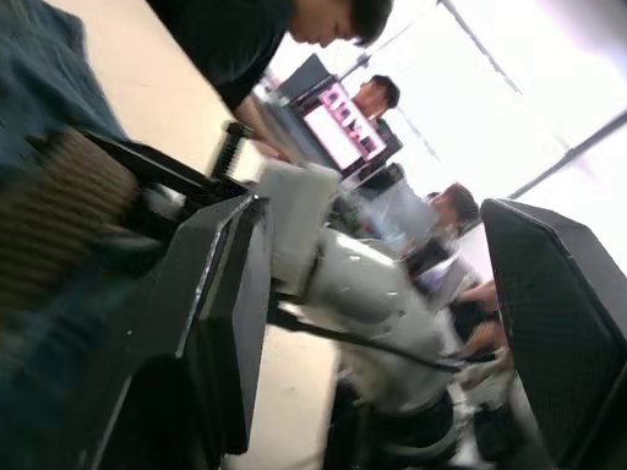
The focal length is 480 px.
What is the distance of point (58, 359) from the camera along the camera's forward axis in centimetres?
21.5

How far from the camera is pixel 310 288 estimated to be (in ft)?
0.86

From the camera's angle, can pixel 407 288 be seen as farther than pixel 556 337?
Yes

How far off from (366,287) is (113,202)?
14.2 centimetres

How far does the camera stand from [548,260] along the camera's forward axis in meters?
0.07

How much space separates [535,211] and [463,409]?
32.0 centimetres

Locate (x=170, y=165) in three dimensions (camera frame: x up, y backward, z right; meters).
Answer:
(0.034, -0.241, -0.070)

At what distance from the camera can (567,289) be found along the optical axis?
0.07m

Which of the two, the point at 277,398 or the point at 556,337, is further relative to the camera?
the point at 277,398

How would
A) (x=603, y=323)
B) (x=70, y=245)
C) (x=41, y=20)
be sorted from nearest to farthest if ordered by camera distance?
(x=603, y=323) < (x=70, y=245) < (x=41, y=20)

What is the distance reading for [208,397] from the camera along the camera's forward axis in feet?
0.21

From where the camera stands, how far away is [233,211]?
79 mm

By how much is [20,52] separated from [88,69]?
0.273ft

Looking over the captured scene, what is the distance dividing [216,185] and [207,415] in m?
0.18

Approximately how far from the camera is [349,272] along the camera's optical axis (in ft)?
0.90

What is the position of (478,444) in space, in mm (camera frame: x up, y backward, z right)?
(-149, -344, 116)

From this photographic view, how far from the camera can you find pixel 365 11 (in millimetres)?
1040

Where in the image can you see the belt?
(21, 236)
